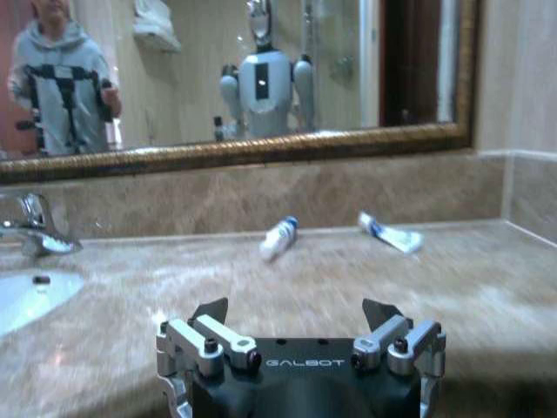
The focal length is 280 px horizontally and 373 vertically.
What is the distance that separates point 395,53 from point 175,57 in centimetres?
237.4

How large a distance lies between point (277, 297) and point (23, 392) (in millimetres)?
308

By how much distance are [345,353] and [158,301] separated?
401mm

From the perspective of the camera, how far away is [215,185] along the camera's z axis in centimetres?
71.9

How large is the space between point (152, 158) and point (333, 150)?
451mm

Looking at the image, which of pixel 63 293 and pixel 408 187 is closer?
pixel 63 293

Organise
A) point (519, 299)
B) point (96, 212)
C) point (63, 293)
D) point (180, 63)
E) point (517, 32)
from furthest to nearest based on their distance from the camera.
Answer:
point (180, 63)
point (96, 212)
point (517, 32)
point (63, 293)
point (519, 299)

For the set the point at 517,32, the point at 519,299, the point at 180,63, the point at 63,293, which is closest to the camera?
the point at 519,299

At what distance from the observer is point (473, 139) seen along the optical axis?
2.118ft

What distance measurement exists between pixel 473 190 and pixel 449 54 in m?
0.240

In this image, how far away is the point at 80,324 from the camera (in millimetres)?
419

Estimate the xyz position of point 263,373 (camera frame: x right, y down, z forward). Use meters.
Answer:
(-0.007, 0.051, 0.122)

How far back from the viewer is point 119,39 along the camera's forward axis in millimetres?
2193

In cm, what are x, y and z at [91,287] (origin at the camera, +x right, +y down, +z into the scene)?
(-34.8, 9.9, 52.3)

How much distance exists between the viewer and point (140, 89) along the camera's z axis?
2459 millimetres

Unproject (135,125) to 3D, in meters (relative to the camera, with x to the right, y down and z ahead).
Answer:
(-1.206, -0.563, 2.358)

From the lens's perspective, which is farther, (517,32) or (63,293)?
(517,32)

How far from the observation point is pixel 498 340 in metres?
0.324

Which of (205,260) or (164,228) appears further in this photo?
(164,228)

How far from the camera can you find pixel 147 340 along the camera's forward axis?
1.219ft

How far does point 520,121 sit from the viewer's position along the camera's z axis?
2.025ft

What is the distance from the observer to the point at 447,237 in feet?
1.985

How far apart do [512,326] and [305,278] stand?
282 millimetres
